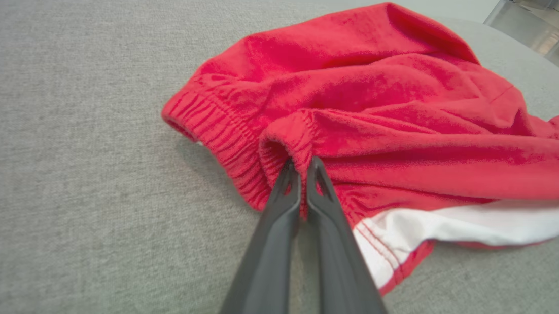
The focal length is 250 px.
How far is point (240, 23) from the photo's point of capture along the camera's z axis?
217mm

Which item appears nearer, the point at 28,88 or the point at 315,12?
the point at 28,88

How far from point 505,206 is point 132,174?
0.635ft

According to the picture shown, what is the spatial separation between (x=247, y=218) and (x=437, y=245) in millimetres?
96

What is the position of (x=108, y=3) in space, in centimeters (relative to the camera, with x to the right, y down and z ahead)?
(-14.1, -12.7, 20.3)

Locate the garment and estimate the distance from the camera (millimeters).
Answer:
[403,104], 126 millimeters

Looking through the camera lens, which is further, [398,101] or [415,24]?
[415,24]

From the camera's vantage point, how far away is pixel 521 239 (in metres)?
0.118

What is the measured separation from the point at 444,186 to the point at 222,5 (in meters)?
0.246

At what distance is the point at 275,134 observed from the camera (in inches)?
3.69

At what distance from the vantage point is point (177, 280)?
0.093 meters

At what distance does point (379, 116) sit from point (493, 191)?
6.9 cm

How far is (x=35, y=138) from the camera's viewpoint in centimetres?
11.5

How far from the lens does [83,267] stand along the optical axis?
0.295 ft

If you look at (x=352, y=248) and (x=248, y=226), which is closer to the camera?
(x=352, y=248)

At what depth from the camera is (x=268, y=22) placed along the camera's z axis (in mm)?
227

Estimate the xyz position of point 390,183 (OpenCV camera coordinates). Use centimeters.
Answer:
(5.3, 1.2, 11.3)

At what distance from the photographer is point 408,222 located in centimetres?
10.5
